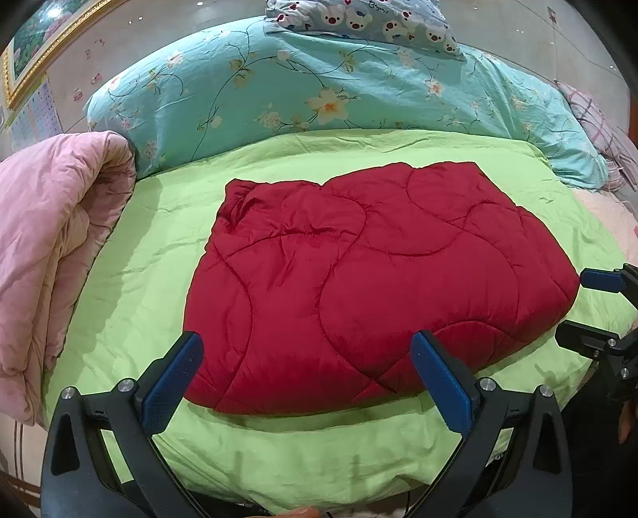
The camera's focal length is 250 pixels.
What distance separates pixel [256, 286] from the camera? Answer in a sentence.

The distance from the camera to pixel [256, 286] is 223 millimeters.

How far off is the red quilted garment at [370, 287] from whoever took this picture? Answer in a sentence.

The red quilted garment at [370, 287] sits 202 millimeters from the camera.

which is nearer, pixel [208, 269] or the lime green bed cover at [132, 271]
Answer in a sentence.

Of the two, pixel [208, 269] and the lime green bed cover at [132, 271], the one nearest the camera is pixel [208, 269].

Has the turquoise floral duvet at [319, 87] got more than 200 millimeters of space between it and the camera?

Yes.

